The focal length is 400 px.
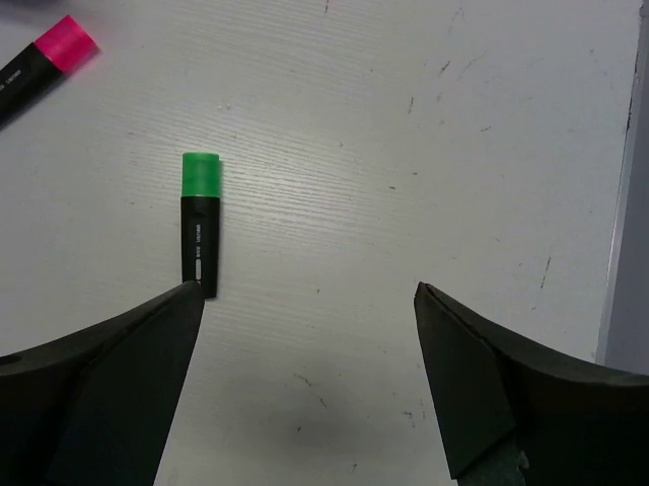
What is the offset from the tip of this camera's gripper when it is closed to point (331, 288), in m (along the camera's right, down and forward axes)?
(0.011, 0.013, 0.152)

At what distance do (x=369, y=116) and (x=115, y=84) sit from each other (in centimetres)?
19.4

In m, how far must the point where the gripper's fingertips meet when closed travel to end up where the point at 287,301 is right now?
0.152

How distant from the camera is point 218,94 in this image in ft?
0.990

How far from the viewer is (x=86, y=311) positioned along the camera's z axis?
0.285 m

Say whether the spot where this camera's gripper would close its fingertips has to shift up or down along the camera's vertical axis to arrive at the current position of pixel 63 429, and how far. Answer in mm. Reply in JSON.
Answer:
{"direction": "down", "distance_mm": 17}

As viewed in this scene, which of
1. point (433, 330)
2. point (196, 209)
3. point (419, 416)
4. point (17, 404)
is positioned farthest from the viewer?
point (419, 416)

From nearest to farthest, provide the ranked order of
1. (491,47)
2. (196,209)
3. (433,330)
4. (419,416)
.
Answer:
1. (433,330)
2. (196,209)
3. (419,416)
4. (491,47)

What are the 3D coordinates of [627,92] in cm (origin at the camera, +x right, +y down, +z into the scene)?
(25.7, -13.3, 33.3)

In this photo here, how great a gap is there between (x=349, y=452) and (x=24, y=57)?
0.368 m

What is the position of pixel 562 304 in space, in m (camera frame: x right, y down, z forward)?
(0.191, 0.045, 0.317)

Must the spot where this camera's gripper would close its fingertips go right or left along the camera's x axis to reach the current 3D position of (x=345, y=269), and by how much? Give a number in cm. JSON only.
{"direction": "right", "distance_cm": 2.2}

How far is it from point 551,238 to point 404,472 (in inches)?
8.58

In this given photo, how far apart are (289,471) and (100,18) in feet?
1.207

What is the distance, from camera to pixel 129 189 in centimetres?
29.2

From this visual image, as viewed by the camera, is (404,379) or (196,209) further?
(404,379)

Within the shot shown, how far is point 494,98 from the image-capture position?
322 millimetres

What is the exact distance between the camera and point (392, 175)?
0.311m

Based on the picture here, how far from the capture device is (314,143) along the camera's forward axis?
0.306 metres

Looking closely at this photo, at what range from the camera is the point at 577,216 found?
323 millimetres

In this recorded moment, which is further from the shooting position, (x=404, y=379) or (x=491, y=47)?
(x=491, y=47)

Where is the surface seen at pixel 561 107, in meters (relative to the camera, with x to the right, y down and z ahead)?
(0.197, -0.118, 0.327)

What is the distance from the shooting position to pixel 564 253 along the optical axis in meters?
0.320

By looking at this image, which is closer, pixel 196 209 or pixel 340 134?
pixel 196 209

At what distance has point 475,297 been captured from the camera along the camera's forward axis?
31.1cm

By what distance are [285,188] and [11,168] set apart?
7.83 inches

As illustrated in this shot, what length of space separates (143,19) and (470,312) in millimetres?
323
